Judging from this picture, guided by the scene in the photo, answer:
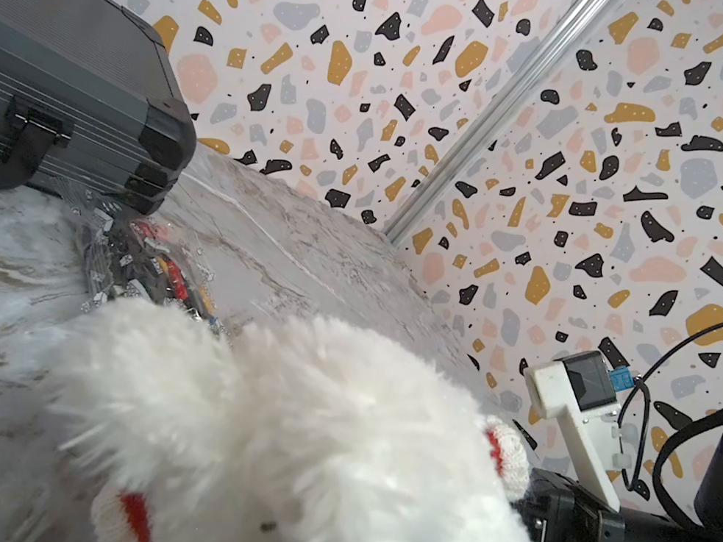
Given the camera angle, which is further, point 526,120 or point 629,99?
point 526,120

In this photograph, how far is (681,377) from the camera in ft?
2.359

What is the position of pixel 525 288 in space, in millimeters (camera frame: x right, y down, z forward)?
(289, 30, 871)

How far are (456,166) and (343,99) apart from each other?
29.9 centimetres

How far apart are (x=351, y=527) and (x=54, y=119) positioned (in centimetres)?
35.7

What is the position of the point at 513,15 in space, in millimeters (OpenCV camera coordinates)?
(254, -400, 827)

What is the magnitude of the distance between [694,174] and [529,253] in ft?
0.893

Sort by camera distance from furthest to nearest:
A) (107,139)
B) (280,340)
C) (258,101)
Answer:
(258,101) > (107,139) > (280,340)

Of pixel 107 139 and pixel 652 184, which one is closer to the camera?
pixel 107 139

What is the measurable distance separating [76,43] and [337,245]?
0.437 meters

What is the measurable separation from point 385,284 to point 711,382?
1.586ft

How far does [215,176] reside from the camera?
614 mm

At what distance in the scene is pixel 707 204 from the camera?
2.466ft

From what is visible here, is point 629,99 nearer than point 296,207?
No

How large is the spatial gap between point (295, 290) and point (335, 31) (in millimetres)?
367

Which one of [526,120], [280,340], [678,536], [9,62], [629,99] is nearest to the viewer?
[280,340]

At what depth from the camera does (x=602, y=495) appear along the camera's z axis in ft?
0.965

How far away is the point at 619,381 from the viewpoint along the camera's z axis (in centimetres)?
31.2

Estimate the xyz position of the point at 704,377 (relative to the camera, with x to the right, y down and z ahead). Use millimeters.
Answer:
(490, 142, 703)

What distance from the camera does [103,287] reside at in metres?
0.324

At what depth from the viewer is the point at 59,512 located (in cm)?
23.6

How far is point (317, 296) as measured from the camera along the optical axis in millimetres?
581

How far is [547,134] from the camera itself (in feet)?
2.978
